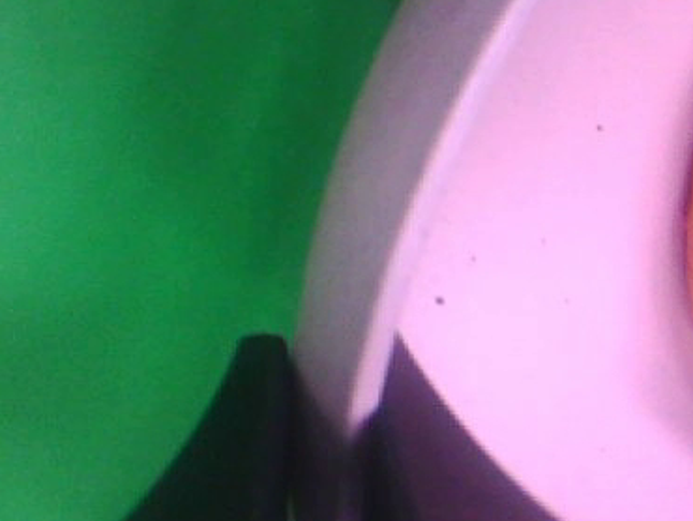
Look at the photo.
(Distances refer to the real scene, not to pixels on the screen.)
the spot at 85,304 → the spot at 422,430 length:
13.2 cm
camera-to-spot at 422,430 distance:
9.1 cm
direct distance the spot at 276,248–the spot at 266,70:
4.6 cm
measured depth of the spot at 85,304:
20.6 cm
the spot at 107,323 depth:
21.2 cm
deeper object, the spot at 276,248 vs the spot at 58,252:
the spot at 276,248
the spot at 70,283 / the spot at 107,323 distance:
1.5 cm
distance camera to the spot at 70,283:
20.2 cm
